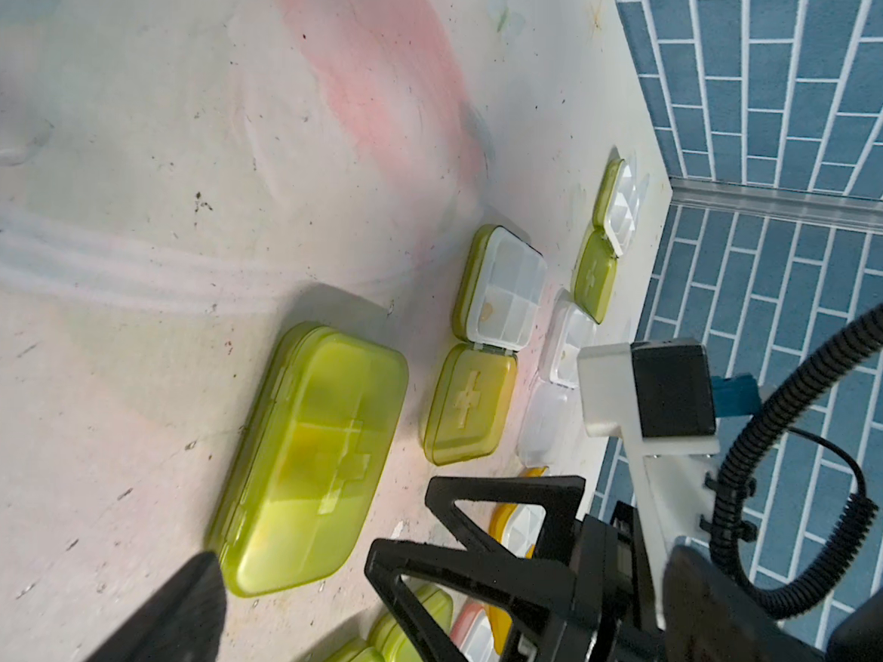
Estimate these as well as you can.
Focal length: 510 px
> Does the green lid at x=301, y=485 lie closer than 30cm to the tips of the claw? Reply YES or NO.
YES.
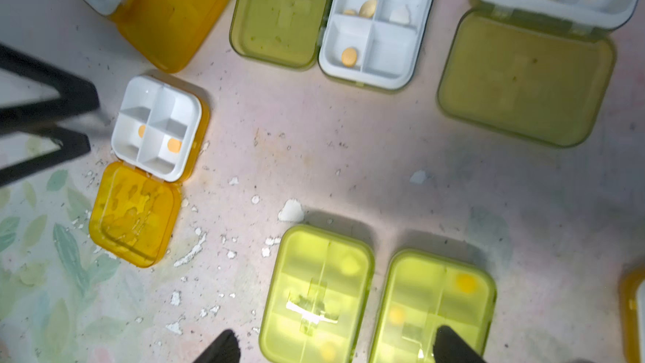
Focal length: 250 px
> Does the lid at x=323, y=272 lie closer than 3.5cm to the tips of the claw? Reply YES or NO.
NO.
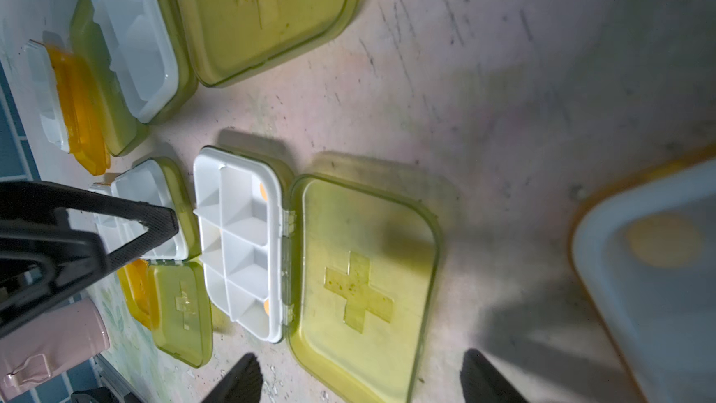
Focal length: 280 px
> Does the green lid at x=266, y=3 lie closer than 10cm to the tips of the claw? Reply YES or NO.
NO.
